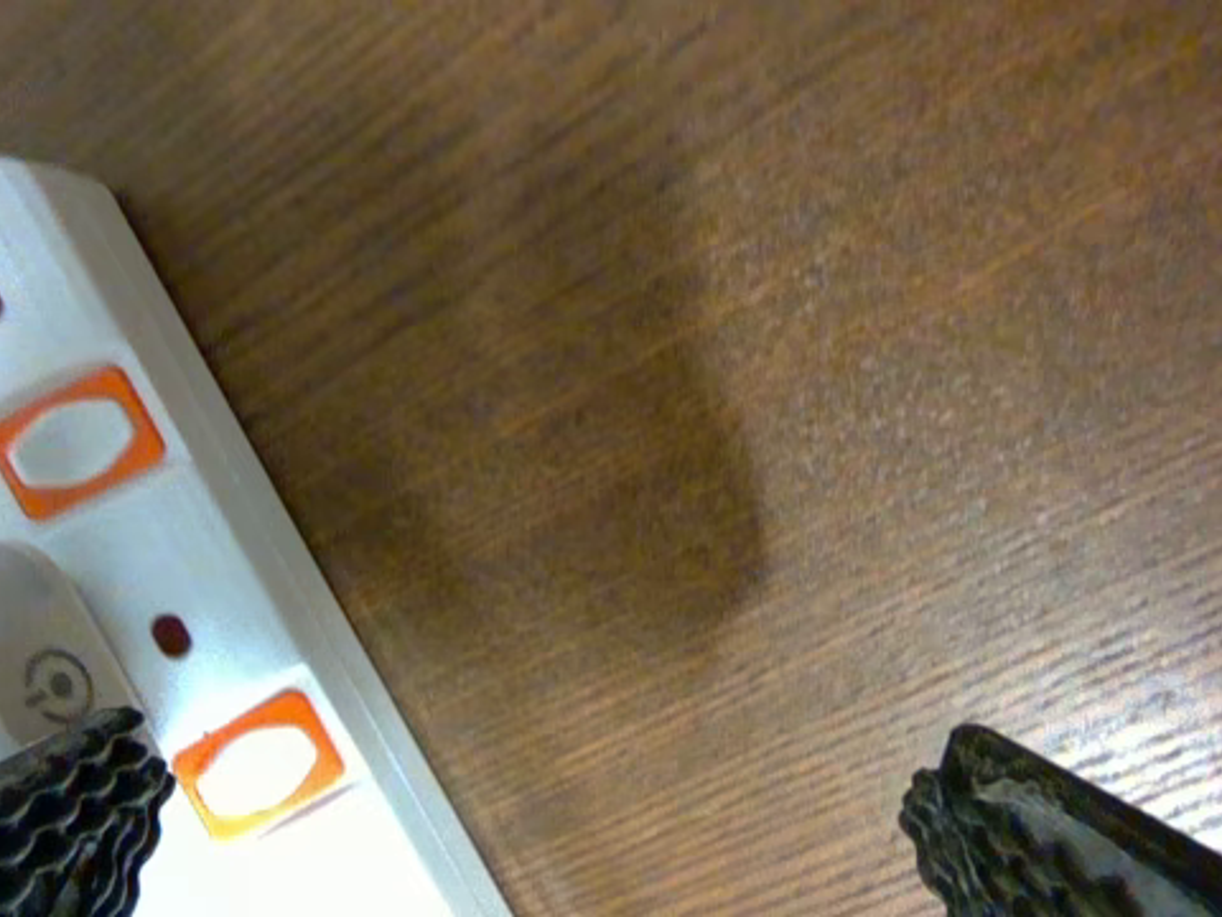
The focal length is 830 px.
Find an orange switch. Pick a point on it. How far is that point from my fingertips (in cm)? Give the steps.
Where the fingertips would meet: pixel (545, 759), depth ≈ 9.5 cm
Orange switch: pixel (263, 765), depth ≈ 12.1 cm
Ahead = object depth − fingertip depth = 12.1 − 9.5 = 2.6 cm
Right of the fingertips ≈ -4.1 cm
Down from the fingertips ≈ 1.1 cm
Straight-line distance = √(ahead² + right² + down²) = √(2.6² + (-4.1)² + 1.1²) = 5.0 cm
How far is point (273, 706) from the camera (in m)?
0.121
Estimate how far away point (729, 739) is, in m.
0.134
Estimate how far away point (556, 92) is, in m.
0.126
